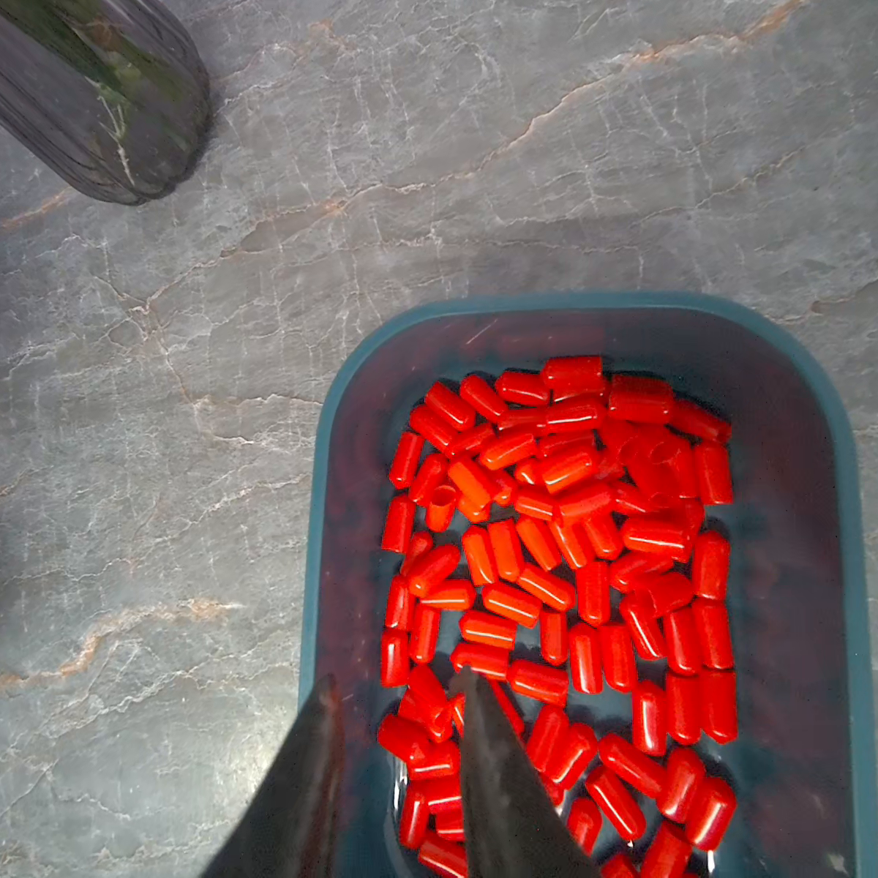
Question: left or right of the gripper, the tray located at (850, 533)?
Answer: Right

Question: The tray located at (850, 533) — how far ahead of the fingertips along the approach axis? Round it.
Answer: 5 centimeters

